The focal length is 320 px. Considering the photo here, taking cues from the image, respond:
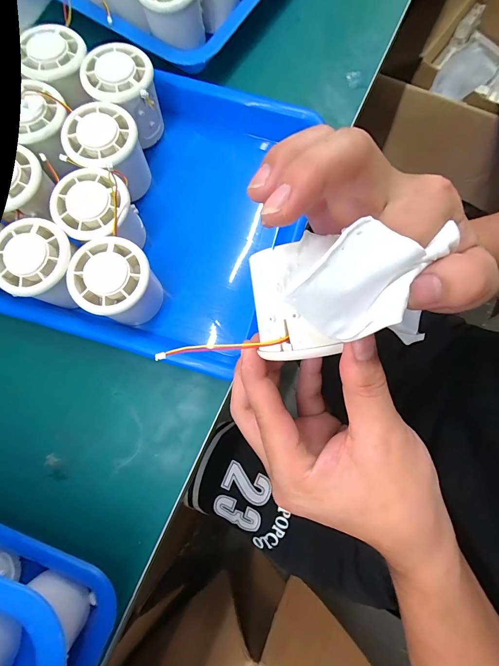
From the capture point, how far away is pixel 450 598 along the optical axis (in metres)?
0.168

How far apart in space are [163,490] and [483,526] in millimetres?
268

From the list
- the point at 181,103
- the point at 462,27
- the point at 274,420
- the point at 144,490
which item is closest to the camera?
the point at 274,420

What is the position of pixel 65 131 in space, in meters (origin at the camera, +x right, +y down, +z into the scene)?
(-0.142, -0.155, 0.251)

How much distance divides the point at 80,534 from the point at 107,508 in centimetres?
2.4

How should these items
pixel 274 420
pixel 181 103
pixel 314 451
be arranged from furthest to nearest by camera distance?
pixel 181 103 → pixel 314 451 → pixel 274 420

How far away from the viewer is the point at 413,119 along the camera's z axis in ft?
2.240

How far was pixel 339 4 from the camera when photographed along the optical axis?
1.172 feet

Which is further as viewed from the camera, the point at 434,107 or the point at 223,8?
the point at 434,107

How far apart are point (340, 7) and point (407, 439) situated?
45.8cm

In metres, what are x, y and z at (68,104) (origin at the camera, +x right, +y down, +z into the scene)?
(-0.144, -0.182, 0.258)

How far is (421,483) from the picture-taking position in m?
0.154

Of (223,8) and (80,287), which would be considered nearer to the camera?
(80,287)

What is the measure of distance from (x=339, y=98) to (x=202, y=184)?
0.544 feet

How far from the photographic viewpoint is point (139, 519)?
25.3 cm

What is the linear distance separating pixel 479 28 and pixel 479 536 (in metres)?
1.242

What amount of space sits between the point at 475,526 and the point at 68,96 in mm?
489

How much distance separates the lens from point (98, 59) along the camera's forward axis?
0.856 ft

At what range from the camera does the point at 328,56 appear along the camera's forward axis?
1.131 feet

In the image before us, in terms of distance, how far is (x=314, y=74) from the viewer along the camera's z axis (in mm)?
340

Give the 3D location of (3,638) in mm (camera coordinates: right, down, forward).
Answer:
(-129, 160, 170)

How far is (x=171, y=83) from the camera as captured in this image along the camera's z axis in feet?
0.969

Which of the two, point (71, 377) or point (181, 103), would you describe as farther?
point (181, 103)
